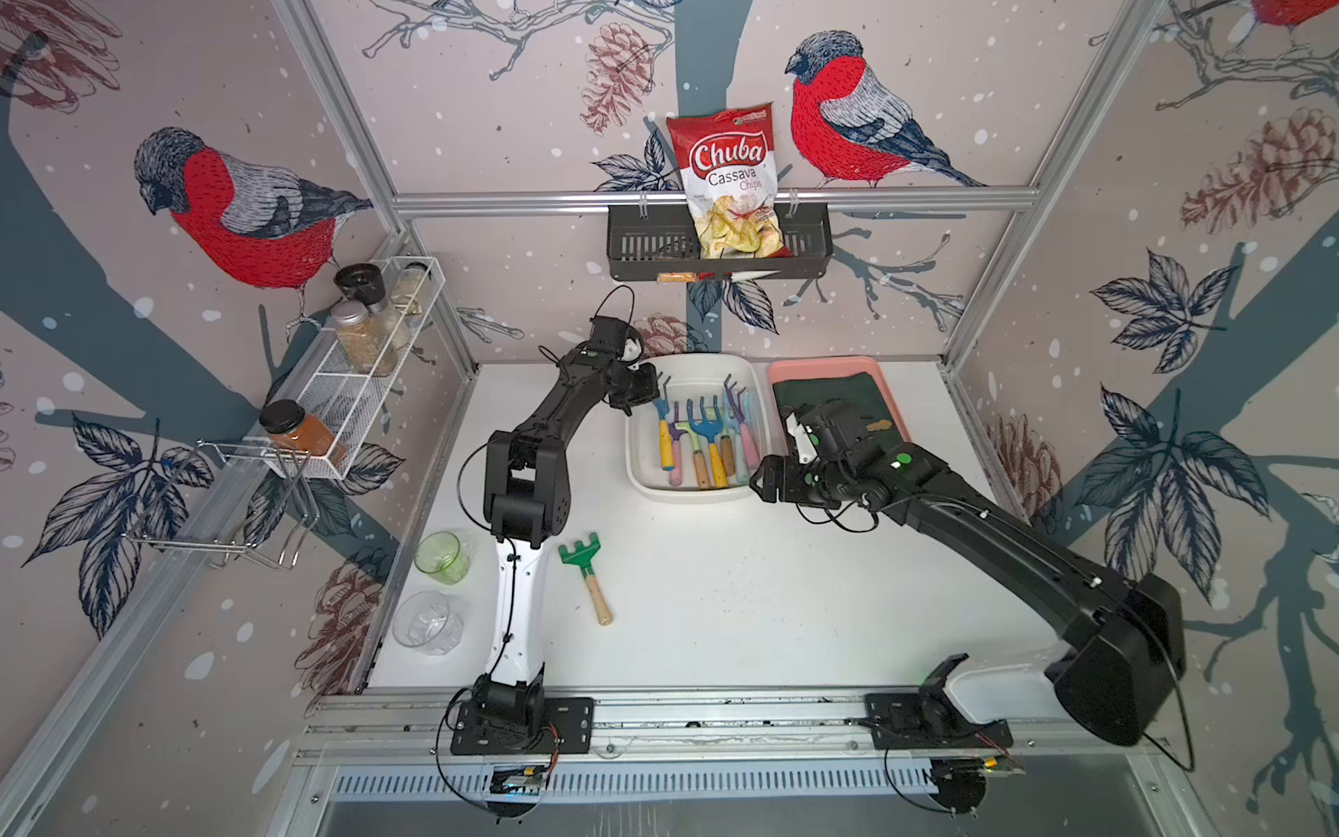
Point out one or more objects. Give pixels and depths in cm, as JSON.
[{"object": "dark green small rake", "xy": [582, 554], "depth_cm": 92.1}, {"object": "dark green cloth", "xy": [838, 397], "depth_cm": 115.0}, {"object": "aluminium front rail", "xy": [741, 724], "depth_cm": 76.0}]
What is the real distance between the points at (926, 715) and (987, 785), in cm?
15.8
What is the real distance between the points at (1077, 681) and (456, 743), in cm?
77.4
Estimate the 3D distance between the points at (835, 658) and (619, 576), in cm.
38.3
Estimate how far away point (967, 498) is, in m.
0.52
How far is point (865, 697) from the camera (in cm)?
77.5
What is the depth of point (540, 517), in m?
0.61
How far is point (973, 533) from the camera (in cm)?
49.4
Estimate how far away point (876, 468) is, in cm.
56.5
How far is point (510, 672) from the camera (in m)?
0.65
